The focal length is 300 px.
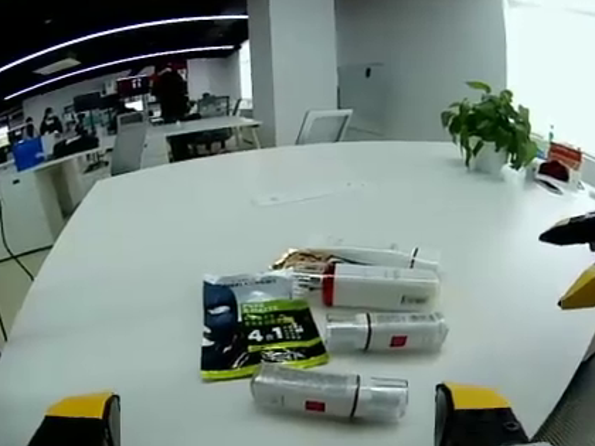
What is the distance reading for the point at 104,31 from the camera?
3.288m

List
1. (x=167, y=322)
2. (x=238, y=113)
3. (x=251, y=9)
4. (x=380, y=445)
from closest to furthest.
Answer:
1. (x=380, y=445)
2. (x=167, y=322)
3. (x=251, y=9)
4. (x=238, y=113)

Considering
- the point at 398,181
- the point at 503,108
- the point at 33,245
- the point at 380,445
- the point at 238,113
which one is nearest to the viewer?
the point at 380,445

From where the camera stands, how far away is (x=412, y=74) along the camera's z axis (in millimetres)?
2751

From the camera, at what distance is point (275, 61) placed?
2639mm

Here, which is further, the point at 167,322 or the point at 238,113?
the point at 238,113

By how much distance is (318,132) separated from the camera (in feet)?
4.684

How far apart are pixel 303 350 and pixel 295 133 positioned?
2979mm

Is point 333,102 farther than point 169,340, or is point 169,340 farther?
point 333,102

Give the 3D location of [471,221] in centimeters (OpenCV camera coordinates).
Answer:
(36.2, -1.1, 55.1)

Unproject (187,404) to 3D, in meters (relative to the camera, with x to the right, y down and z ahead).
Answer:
(-0.092, 0.153, 0.208)

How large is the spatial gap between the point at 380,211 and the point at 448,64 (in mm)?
2682

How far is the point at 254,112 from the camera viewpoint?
3.219m

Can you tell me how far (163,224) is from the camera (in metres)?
0.544

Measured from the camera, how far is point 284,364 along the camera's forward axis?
0.251 m

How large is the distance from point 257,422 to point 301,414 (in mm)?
36

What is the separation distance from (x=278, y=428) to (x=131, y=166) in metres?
2.051

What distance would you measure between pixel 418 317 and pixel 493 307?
0.463 ft

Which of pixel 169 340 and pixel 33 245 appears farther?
pixel 33 245

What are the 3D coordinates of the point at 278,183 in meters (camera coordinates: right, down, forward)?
(-0.047, -0.100, 0.752)

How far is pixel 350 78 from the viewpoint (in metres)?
3.550

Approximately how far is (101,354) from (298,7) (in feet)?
10.701

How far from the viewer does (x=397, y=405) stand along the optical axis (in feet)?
0.624
